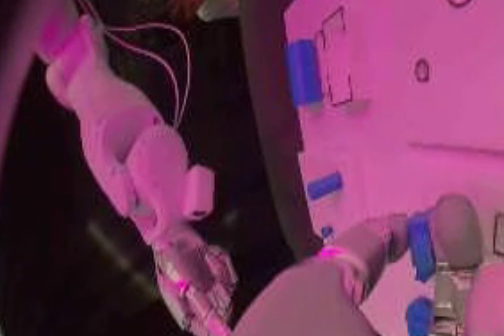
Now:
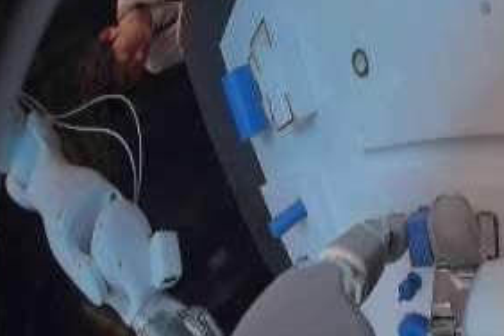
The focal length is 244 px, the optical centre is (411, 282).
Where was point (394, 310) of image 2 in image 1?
[403, 293]
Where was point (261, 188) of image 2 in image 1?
[298, 154]
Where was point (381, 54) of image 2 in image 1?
[441, 69]
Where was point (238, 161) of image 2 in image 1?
[279, 125]
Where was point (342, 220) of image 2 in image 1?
[375, 200]
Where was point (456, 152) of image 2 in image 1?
[487, 163]
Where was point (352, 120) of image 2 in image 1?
[405, 116]
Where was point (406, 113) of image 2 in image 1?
[453, 122]
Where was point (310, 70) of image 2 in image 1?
[373, 63]
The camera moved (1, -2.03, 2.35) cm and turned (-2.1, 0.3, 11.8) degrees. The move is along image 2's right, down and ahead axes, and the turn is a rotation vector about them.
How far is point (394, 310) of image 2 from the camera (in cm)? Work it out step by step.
In image 1: (403, 293)
Lens distortion: too large to triangulate
Depth by eye ~ 22.5 cm
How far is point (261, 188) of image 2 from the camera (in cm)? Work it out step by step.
In image 1: (298, 154)
Lens distortion: too large to triangulate
Depth by eye ~ 28.3 cm
